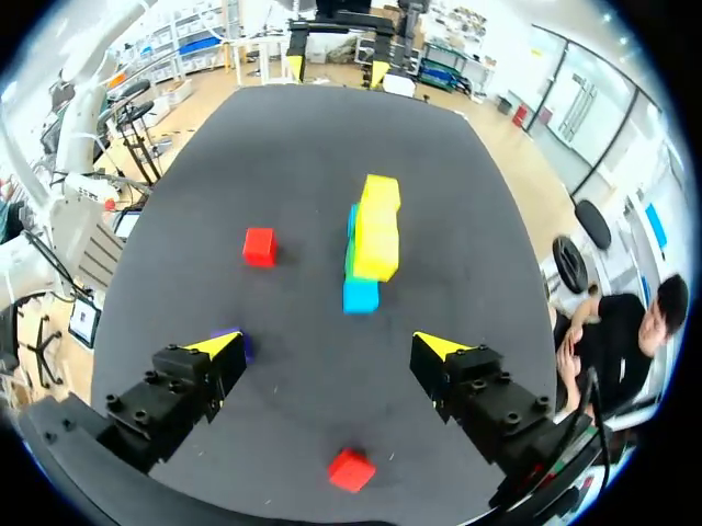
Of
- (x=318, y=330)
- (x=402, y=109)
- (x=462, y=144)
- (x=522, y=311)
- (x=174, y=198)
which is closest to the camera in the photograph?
(x=318, y=330)

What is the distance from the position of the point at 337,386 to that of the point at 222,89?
11.094 feet

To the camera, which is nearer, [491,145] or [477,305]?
[477,305]

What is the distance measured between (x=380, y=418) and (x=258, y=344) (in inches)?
5.56

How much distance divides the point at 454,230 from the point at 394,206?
0.527 feet

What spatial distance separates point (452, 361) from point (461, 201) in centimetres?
33.7

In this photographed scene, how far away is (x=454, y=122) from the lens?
1.609 ft

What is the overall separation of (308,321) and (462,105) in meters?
3.622

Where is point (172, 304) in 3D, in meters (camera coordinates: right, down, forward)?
(-0.190, 0.057, 0.216)

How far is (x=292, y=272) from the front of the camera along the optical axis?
25.0cm

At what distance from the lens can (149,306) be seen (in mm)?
210

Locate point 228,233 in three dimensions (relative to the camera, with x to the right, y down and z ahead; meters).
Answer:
(-0.135, -0.027, 0.267)

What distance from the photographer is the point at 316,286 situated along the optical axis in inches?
9.64

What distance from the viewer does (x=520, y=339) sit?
0.226 m

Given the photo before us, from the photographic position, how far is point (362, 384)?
199mm

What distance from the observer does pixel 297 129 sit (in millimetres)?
386

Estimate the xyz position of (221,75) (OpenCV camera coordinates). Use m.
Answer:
(-1.859, -2.904, 2.520)

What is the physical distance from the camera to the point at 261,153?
0.344 metres

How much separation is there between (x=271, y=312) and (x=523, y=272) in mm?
366

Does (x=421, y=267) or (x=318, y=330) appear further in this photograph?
(x=421, y=267)

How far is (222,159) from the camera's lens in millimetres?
335

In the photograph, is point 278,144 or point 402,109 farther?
point 402,109

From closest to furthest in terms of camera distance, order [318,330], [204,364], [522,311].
[204,364] < [318,330] < [522,311]
